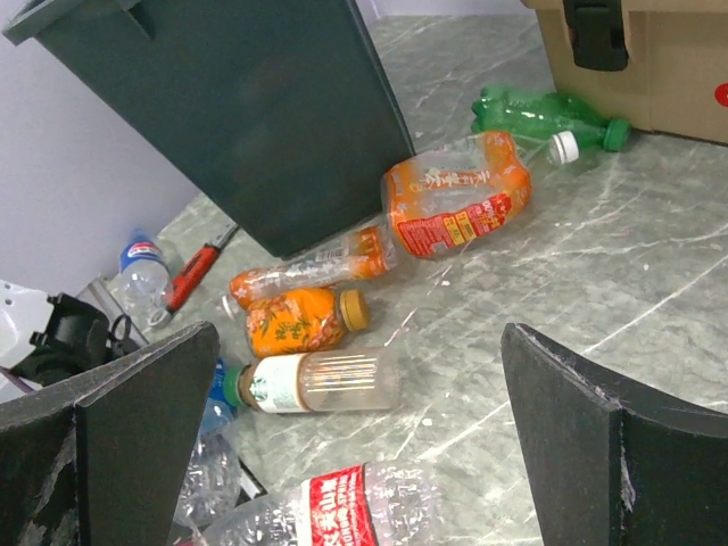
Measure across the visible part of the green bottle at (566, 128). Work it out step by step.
Actual span ≈ 15.3 cm
Edge pixels: (480, 97), (618, 148)
Span in the image = sqrt((618 - 480)^2 + (148 - 97)^2) = 147 px
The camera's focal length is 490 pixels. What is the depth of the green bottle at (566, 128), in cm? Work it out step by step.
Depth = focal length * actual span / span in the image = 490 * 15.3 / 147 = 51.0 cm
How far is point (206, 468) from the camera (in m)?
0.429
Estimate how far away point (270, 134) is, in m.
0.481
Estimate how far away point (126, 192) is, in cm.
76.4
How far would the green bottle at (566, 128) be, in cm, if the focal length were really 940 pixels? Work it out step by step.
Depth = focal length * actual span / span in the image = 940 * 15.3 / 147 = 97.8 cm
